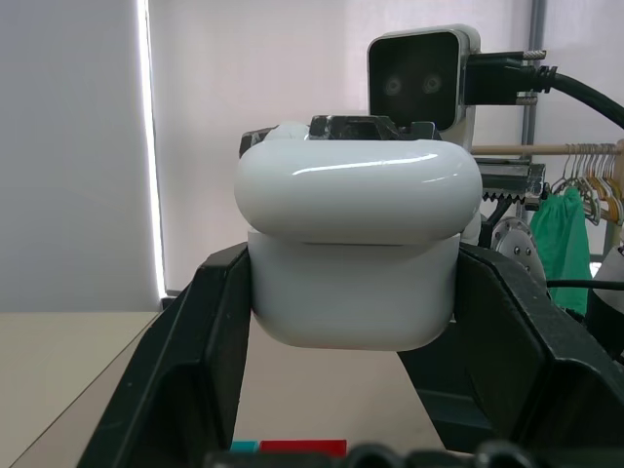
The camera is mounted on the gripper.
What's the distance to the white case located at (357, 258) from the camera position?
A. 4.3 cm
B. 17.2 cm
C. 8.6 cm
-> C.
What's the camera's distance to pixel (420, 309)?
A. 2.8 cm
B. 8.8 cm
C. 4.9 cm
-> B.
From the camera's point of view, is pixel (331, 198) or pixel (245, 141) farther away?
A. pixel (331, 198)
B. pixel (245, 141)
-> B.
